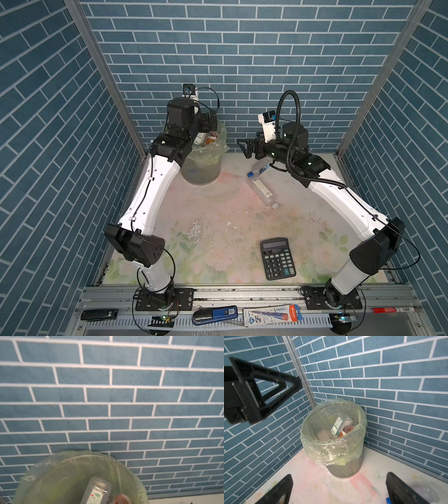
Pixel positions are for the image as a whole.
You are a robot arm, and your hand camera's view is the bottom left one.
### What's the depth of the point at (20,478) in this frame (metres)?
0.481

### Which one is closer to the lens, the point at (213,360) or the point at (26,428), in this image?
point at (213,360)

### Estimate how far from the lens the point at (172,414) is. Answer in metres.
0.385

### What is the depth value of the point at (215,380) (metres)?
0.342

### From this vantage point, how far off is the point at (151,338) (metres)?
0.295

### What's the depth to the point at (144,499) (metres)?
0.265

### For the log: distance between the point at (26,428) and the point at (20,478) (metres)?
0.224

